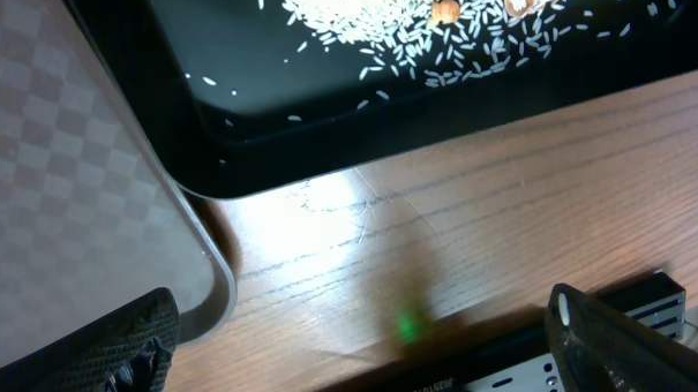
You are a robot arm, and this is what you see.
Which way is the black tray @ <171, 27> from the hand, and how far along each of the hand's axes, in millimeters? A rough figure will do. 81 mm to the left, 66 mm up and 104 mm forward to get there.
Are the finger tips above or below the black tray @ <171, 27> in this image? The finger tips appear below the black tray @ <171, 27> in the image.
